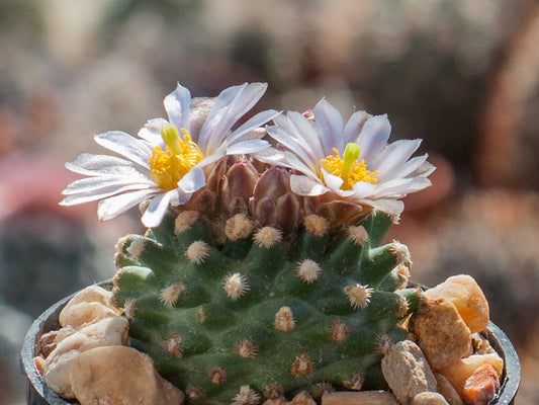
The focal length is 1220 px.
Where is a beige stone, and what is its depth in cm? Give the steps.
Location: (79, 346)
Edges: (45, 381), (123, 317)
Apparent size = sqrt((123 - 45)**2 + (381 - 317)**2) = 101 px
Actual size ~ 1.1 cm
Depth = focal length * actual size / apparent size = 1220 * 1.1 / 101 = 13.3 cm
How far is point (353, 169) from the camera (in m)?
0.136
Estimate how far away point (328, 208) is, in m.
0.133
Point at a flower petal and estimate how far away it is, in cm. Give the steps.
Location: (103, 192)
Edges: (60, 201), (158, 188)
Apparent size = sqrt((158 - 60)**2 + (201 - 188)**2) = 99 px
Actual size ~ 1.1 cm
Depth = focal length * actual size / apparent size = 1220 * 1.1 / 99 = 13.6 cm
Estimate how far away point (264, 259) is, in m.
0.129
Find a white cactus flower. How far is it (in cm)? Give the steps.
Location: (169, 154)
Edges: (64, 205), (266, 85)
Apparent size = sqrt((266 - 64)**2 + (205 - 85)**2) = 235 px
Actual size ~ 2.6 cm
Depth = focal length * actual size / apparent size = 1220 * 2.6 / 235 = 13.5 cm
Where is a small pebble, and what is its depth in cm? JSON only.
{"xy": [441, 333], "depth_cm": 13.6}
